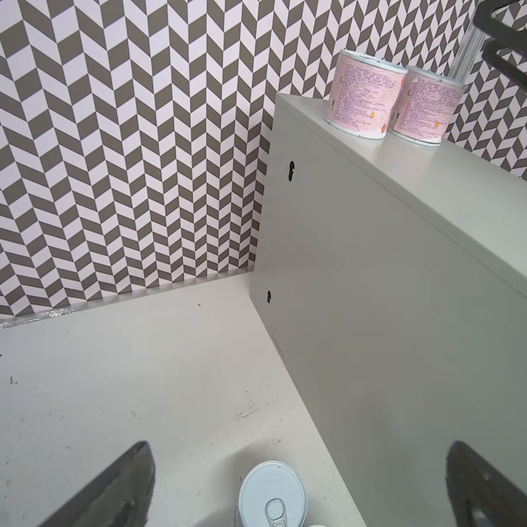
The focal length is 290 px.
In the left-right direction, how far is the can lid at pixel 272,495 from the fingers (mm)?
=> Maybe 22 mm left.
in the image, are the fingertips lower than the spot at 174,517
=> No.
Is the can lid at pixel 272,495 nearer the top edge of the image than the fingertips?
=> No.
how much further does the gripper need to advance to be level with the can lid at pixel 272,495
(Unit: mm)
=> Roughly 131 mm.
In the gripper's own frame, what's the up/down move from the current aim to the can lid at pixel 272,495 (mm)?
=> I'd say 246 mm down.
